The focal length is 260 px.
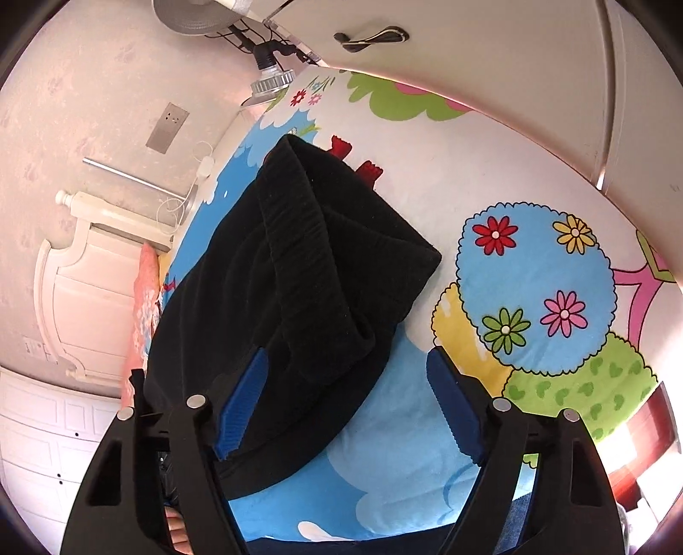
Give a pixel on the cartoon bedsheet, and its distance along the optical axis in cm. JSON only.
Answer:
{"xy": [533, 278], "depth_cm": 10.9}

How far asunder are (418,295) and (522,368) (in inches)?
2.83

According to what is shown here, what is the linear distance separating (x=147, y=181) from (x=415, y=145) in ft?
3.24

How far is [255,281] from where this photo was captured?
8.27 inches

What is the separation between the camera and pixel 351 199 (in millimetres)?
184

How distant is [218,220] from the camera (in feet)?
1.27

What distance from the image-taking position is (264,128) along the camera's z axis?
1.243 ft

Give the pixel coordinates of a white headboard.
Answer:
(86,278)

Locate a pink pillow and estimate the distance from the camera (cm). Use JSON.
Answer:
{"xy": [144, 308], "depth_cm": 72.0}

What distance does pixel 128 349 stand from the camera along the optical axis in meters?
1.12

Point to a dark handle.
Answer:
[371,36]

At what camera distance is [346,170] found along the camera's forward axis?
198 millimetres

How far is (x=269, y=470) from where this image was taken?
0.17 metres

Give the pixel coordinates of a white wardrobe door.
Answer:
(469, 43)

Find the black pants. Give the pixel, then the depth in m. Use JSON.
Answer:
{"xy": [298, 278], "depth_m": 0.159}

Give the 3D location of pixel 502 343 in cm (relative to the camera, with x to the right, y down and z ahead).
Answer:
(8.0, 3.1, 11.3)

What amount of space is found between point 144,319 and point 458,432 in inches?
38.08

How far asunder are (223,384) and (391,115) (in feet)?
0.77

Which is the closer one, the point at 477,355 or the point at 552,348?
the point at 552,348

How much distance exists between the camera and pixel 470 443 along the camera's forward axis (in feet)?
0.22

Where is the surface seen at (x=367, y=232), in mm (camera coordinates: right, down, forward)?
(14, -32, 163)

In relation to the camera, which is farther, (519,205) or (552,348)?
(519,205)

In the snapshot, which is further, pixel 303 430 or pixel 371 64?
pixel 371 64
